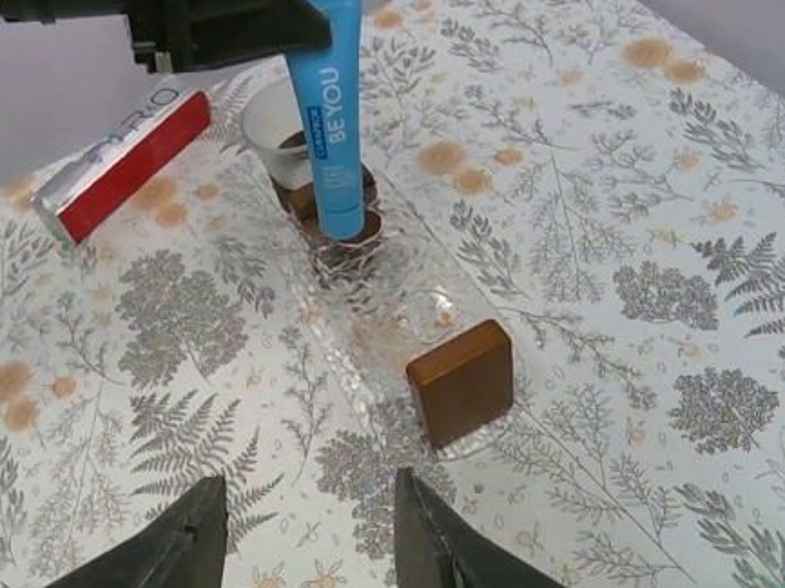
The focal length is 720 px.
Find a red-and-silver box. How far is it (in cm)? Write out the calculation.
Position in the image: (124, 164)
Edges: (48, 225), (200, 92)
Span in the image = √((200 - 48)² + (225 - 92)²) = 202 px
Actual span ≈ 18.9 cm
Distance = focal length · actual span / span in the image = 720 · 18.9 / 202 = 67.4 cm
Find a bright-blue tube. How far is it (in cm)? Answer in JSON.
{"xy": [330, 98], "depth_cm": 38.3}
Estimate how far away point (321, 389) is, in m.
0.51
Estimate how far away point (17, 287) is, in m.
0.64
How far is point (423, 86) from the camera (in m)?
0.65
